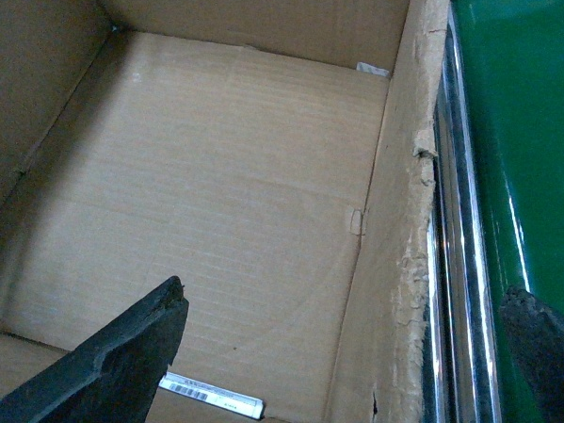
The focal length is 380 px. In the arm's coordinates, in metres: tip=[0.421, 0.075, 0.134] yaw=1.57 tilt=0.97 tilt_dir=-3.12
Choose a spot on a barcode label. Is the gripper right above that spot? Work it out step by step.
Barcode label: at (212, 396)
Where the gripper would land: (330, 348)
Offset right in the image ≈ -0.079 m
Offset up in the image ≈ -0.030 m
Image right, in the arm's axes = (cos(yaw), sin(yaw)) = (cos(1.57), sin(1.57)) = (0.001, 1.000)
Image up, in the arm's axes = (-sin(yaw), cos(yaw)) = (-1.000, 0.001)
Move = offset right * image right + offset up * image up = -0.079 * (0.001, 1.000) + (-0.030) * (-1.000, 0.001) = (0.030, -0.079) m
Target = tip + move = (0.421, 0.075) + (0.030, -0.079) = (0.451, -0.004) m
Length of the move = sqrt(0.030^2 + (-0.079)^2) = 0.085 m
Lined up (within 0.02 m)? 0.085 >= 0.02, so no
